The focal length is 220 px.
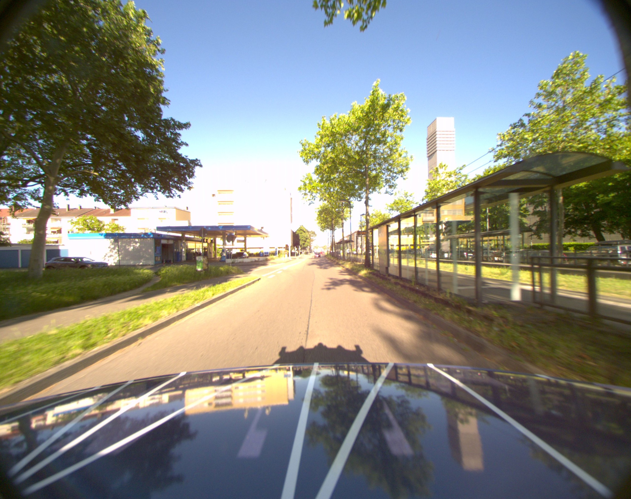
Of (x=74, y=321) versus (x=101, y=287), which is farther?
(x=101, y=287)

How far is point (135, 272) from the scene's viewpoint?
12820mm

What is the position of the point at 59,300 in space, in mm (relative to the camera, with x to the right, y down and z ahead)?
(-7525, 1406, 6490)

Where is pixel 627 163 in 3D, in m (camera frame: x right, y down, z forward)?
(27.50, -7.76, 19.58)

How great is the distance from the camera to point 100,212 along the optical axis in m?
65.8

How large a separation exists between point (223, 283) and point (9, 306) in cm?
635

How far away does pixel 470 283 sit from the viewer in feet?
26.0

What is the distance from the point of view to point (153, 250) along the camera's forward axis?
28.3 metres

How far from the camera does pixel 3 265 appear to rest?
91.0 ft

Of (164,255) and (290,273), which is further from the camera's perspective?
(164,255)

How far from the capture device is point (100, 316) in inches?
222

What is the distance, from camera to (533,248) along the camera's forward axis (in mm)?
50260

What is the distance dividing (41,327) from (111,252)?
30.6 meters

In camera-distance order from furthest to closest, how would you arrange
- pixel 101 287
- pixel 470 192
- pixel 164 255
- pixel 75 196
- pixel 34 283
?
pixel 164 255, pixel 75 196, pixel 34 283, pixel 101 287, pixel 470 192

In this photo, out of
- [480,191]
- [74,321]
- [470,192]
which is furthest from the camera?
[74,321]

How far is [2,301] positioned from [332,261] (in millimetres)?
29181

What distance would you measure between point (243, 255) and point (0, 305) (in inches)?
1138

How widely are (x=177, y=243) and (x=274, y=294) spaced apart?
104ft

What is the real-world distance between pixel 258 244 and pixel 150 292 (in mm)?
54142

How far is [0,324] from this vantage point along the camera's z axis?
5.10 meters

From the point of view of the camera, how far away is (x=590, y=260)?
1204 centimetres

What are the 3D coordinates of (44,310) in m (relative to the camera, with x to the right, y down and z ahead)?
(-7.29, 1.57, 5.93)

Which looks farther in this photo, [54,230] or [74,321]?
[54,230]
